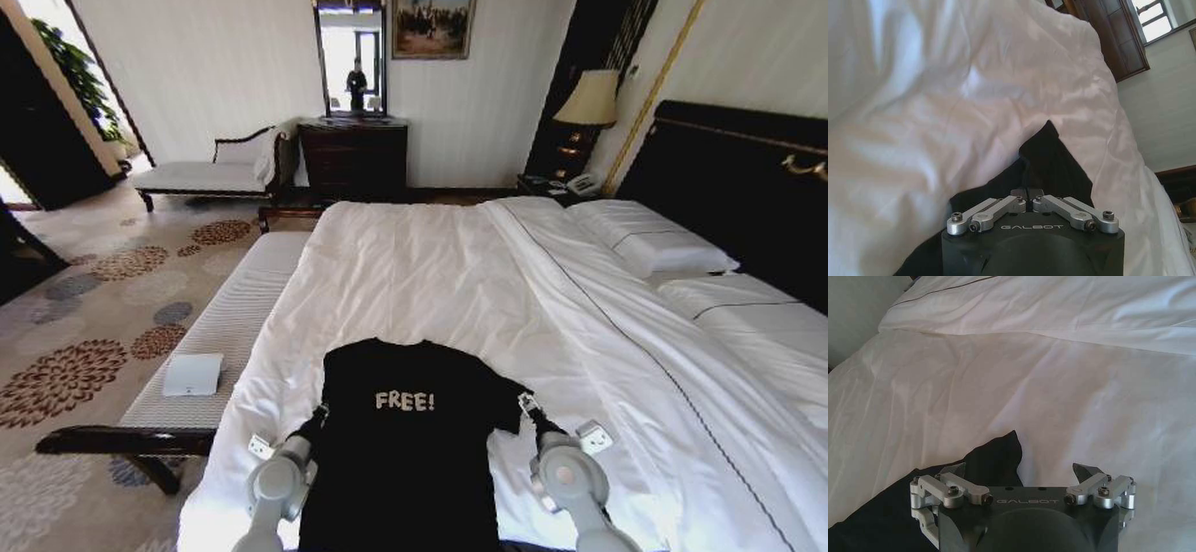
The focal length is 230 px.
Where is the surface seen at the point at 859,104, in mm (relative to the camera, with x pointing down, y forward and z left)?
(-29, 180, 122)

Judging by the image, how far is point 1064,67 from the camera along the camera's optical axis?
610mm

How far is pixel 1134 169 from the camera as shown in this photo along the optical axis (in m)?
1.033

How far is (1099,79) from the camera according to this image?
3.401 feet

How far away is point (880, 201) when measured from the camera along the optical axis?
0.163m

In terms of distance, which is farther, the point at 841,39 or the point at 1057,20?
the point at 1057,20

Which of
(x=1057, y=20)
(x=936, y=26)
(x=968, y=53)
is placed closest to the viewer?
(x=936, y=26)

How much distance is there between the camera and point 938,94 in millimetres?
249

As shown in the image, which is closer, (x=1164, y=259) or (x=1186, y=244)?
(x=1164, y=259)

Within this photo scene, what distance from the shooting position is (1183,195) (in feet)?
10.097

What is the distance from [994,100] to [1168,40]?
3.319 metres

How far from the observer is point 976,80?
289 mm

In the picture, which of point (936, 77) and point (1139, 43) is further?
point (1139, 43)

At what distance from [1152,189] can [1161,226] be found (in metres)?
0.229

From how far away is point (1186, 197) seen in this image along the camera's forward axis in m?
3.053

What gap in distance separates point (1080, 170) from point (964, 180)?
0.816 ft

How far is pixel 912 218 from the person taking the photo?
0.175 m

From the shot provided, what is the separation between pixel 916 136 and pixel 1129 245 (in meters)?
0.657

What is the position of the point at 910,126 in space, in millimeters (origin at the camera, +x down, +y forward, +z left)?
(-13, 208, 95)

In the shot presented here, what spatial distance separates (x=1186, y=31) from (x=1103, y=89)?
2582 millimetres

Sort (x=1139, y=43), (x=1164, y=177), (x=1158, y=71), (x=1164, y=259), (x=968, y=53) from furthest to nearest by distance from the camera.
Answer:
(x=1164, y=177) > (x=1158, y=71) > (x=1139, y=43) > (x=1164, y=259) > (x=968, y=53)

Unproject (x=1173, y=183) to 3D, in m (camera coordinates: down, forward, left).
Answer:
(0.590, 3.161, -2.252)

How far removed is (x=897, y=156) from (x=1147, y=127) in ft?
11.942
